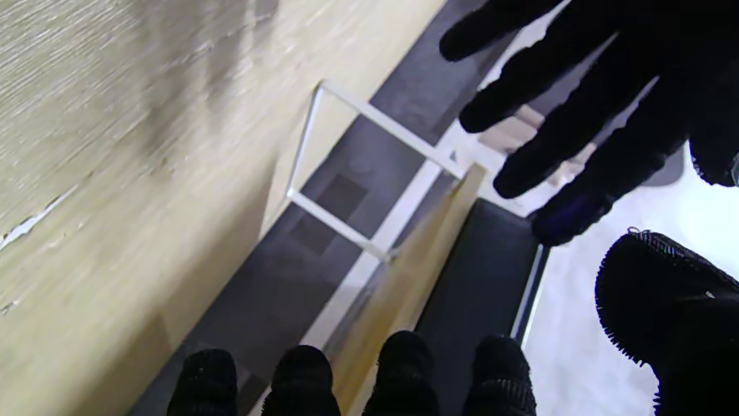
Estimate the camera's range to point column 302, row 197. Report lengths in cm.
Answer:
About 59.2 centimetres
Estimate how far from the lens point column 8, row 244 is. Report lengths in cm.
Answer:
About 16.4 centimetres
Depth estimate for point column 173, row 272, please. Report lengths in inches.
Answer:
About 13.5 inches
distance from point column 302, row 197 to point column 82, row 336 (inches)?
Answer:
About 13.7 inches
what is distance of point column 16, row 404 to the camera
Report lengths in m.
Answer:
About 0.238 metres
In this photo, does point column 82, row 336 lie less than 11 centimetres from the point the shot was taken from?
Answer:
No
